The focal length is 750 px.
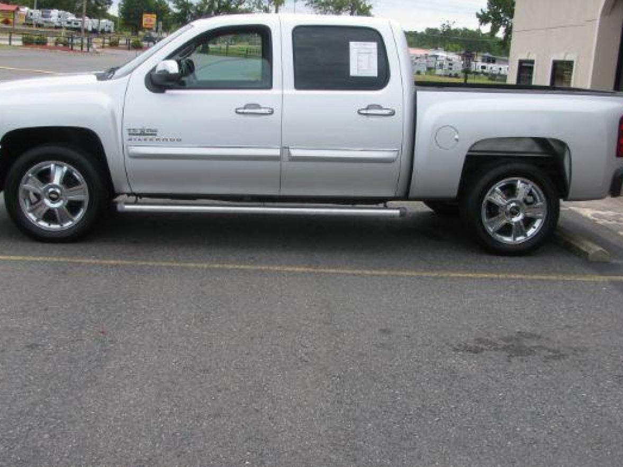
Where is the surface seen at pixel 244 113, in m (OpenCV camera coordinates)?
(-0.58, -1.03, 6.42)

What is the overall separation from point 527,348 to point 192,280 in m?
2.58

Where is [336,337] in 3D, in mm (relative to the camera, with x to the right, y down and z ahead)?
(161, 671, 4851)

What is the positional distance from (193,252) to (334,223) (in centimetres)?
193

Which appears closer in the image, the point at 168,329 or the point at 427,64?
the point at 168,329

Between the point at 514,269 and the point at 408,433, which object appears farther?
the point at 514,269

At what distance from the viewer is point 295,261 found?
6560 millimetres

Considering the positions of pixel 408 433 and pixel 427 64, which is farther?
pixel 427 64

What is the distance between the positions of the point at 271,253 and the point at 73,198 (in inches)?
71.8

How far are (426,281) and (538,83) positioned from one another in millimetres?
14147

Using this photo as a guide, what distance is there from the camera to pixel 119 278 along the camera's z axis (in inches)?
230

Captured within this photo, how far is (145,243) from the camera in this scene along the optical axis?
271 inches

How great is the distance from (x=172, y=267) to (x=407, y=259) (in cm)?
213

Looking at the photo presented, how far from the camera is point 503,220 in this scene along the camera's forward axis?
6.93m

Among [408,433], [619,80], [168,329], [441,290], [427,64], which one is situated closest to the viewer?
[408,433]

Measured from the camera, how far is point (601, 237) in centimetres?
798

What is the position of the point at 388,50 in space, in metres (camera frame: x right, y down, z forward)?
(0.69, -1.64, 6.65)

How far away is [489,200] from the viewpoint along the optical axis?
270 inches

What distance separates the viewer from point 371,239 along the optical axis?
750 cm

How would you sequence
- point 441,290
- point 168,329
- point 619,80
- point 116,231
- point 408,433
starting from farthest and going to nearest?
1. point 619,80
2. point 116,231
3. point 441,290
4. point 168,329
5. point 408,433

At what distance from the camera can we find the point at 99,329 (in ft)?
15.6

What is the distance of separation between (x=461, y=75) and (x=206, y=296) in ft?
133

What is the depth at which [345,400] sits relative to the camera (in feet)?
13.1
